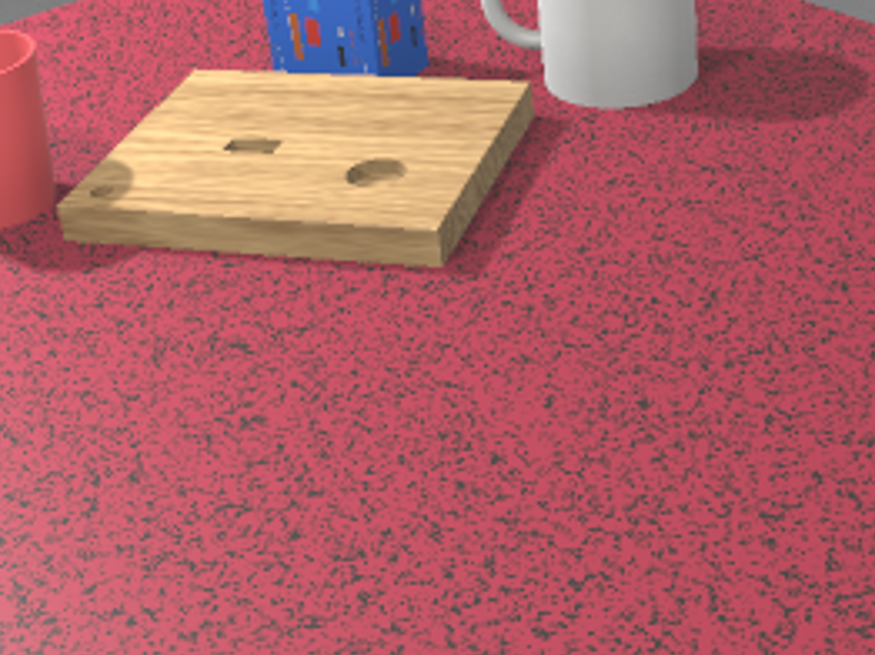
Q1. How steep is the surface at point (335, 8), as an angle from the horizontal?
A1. 90 deg

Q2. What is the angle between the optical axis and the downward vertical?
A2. 59 deg

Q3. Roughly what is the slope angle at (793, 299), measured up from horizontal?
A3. 0 deg

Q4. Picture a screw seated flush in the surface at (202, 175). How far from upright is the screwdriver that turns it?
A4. 0 deg

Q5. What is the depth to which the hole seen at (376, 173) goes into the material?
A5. 0.3 inches

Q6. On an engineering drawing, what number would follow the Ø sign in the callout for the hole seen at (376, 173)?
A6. 1.1 inches

